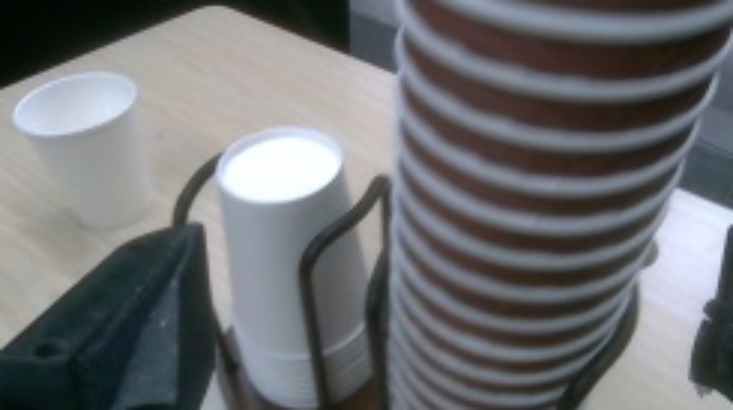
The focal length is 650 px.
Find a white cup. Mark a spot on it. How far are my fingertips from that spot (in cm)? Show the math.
Where the fingertips would meet: at (450, 262), depth ~ 11.2 cm
White cup: at (103, 136), depth ~ 41.3 cm
Forward = object depth - fingertip depth = 41.3 - 11.2 = 30.1 cm
Right of the fingertips ~ -19.7 cm
Down from the fingertips ~ -5.9 cm
Straight-line distance = sqrt(forward**2 + right**2 + down**2) = sqrt(30.1**2 + (-19.7)**2 + (-5.9)**2) = 36.5 cm
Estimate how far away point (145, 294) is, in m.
0.077
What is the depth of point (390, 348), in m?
0.255
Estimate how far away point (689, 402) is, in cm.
35.8
